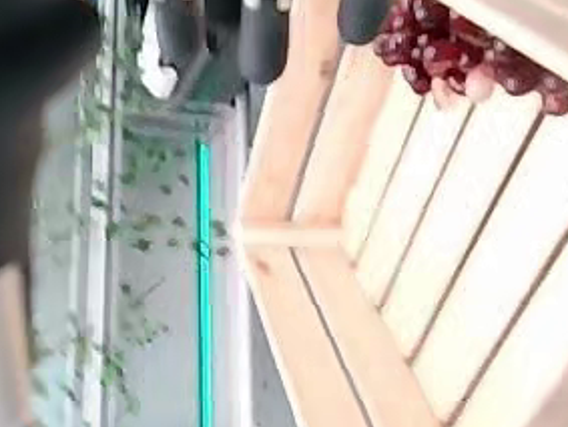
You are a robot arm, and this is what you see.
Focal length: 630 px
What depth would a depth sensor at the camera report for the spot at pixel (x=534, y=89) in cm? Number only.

34.1

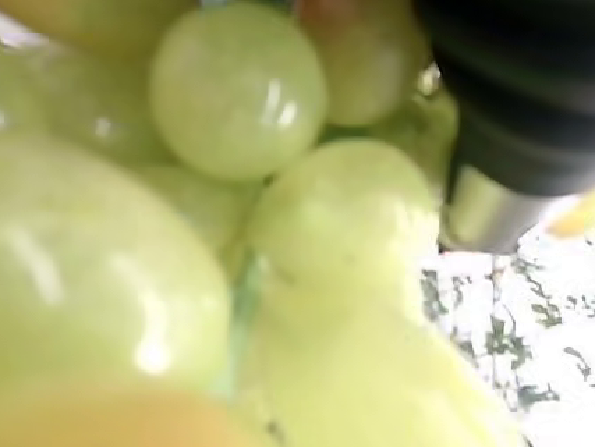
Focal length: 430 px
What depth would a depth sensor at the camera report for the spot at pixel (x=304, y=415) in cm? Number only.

6.8

